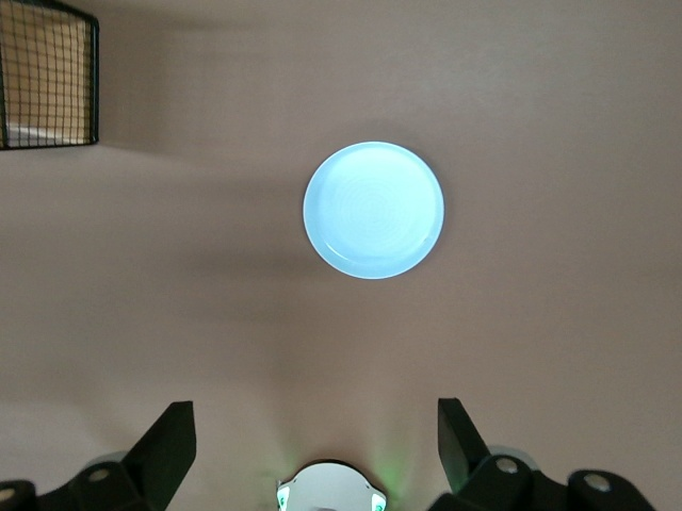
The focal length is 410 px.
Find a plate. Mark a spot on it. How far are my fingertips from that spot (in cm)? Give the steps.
Where the fingertips would meet: pixel (316, 407), depth ~ 16.4 cm
Plate: pixel (373, 202), depth ~ 55.7 cm
Ahead = object depth - fingertip depth = 55.7 - 16.4 = 39.3 cm
Right of the fingertips ~ 5.1 cm
Down from the fingertips ~ -13.3 cm
Straight-line distance = sqrt(ahead**2 + right**2 + down**2) = sqrt(39.3**2 + 5.1**2 + (-13.3)**2) = 41.8 cm
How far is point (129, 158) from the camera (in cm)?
56.4
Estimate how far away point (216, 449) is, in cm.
71.0
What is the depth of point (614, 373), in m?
0.61
